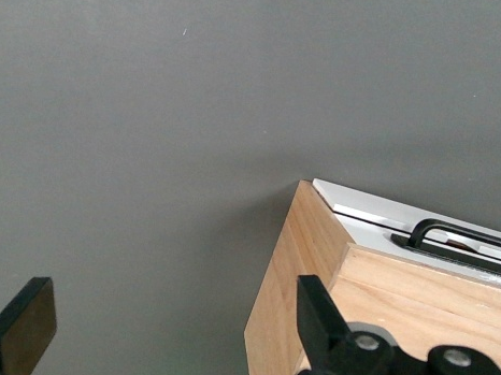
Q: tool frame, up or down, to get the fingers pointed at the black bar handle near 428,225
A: down
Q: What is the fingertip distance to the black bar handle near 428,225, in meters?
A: approximately 0.353 meters
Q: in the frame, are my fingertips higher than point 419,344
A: yes
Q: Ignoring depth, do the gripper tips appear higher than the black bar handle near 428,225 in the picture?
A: no
